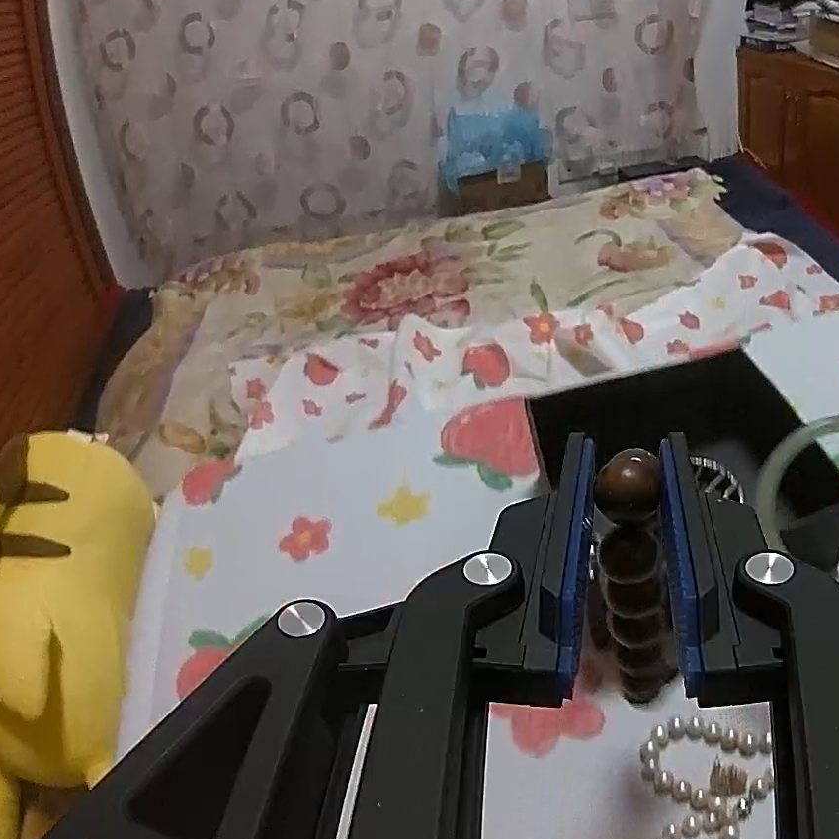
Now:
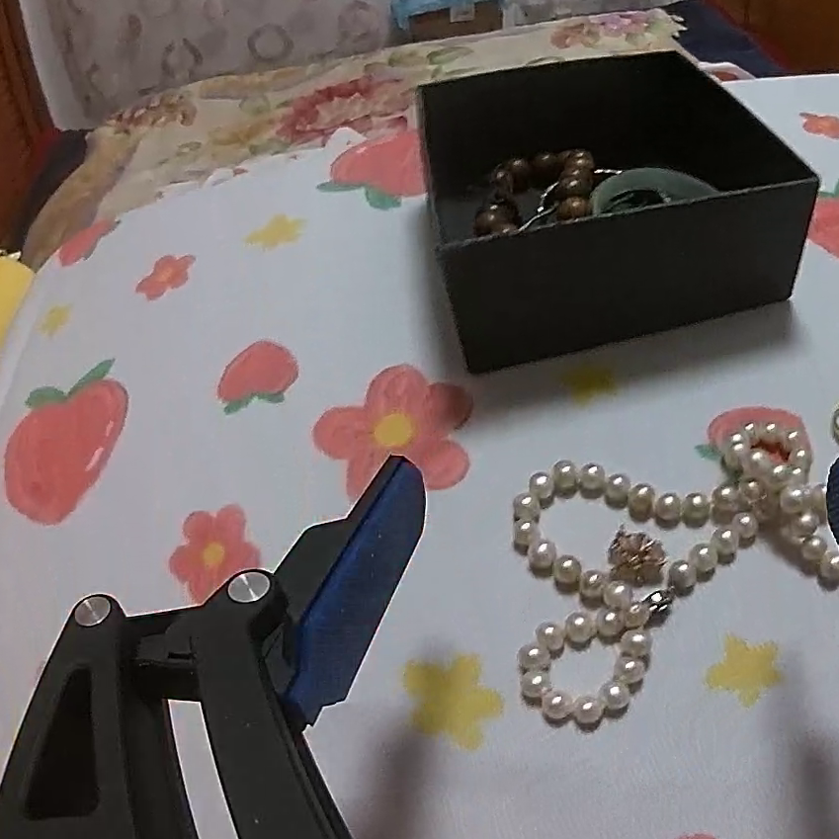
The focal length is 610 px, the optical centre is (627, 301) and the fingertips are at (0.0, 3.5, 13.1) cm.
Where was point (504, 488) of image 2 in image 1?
[632, 737]
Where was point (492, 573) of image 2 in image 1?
[628, 795]
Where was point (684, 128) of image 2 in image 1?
[749, 411]
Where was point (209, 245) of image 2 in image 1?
[341, 510]
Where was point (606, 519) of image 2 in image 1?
[705, 753]
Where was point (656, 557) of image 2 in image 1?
[742, 778]
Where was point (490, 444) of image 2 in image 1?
[618, 704]
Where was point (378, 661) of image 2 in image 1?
out of view
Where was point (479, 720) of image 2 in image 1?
out of view
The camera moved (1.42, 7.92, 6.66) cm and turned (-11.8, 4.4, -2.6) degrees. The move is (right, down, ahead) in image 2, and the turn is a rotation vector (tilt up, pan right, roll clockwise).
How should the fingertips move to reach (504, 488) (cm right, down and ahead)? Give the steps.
Same point in image 1: (632, 737)
Lens distortion: too large to triangulate
Depth by eye ≈ 17.4 cm
Right of the camera ≈ -3.7 cm
Down from the camera ≈ 5.6 cm
From the fingertips = (right, down, depth) − fingertips = (-3.7, 5.6, 17.4) − (0.0, 3.5, 13.1) = (-3.7, 2.1, 4.3) cm
Between the fingers? no
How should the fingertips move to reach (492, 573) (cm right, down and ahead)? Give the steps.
Same point in image 1: (628, 795)
Lens distortion: too large to triangulate
Depth by eye ≈ 15.3 cm
Right of the camera ≈ -3.7 cm
Down from the camera ≈ 7.5 cm
From the fingertips = (right, down, depth) − fingertips = (-3.7, 7.5, 15.3) − (0.0, 3.5, 13.1) = (-3.7, 4.0, 2.2) cm
Between the fingers? no
